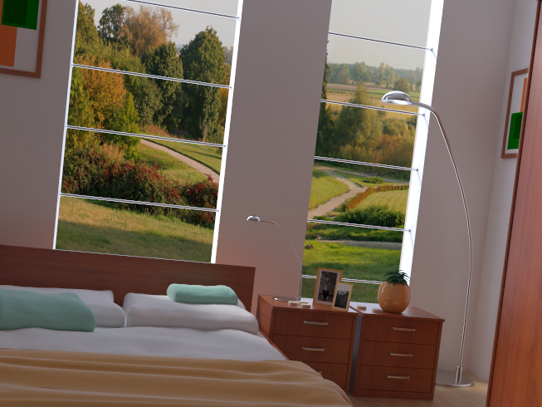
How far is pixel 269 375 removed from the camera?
2.51m

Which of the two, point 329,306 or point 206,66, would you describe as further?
point 206,66

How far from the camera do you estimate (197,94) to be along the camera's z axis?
6.22m

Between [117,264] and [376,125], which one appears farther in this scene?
[376,125]

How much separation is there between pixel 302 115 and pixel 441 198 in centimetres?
99

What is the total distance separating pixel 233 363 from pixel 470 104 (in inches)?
102

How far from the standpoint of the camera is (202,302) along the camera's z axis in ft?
11.7

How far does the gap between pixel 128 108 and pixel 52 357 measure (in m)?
3.89

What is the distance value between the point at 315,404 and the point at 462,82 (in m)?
2.76

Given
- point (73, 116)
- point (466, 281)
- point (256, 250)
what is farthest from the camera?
point (73, 116)

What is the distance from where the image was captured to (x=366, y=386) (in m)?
3.67

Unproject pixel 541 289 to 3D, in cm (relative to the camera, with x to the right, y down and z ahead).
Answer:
(114, 36, 308)

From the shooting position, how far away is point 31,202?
3.98m

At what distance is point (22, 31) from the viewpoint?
155 inches

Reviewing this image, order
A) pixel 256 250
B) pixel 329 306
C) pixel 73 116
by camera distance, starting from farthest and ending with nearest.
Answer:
pixel 73 116, pixel 256 250, pixel 329 306

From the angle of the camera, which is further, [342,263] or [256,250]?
[342,263]

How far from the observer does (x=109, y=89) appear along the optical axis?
606 cm

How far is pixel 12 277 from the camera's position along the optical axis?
12.3 feet

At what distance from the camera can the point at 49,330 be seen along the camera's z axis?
294 cm

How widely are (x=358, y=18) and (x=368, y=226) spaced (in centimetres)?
250

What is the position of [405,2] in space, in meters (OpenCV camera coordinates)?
(1.13, -1.69, 6.26)

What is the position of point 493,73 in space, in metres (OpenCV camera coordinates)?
(1.35, -0.79, 4.50)

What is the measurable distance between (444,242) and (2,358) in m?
2.86
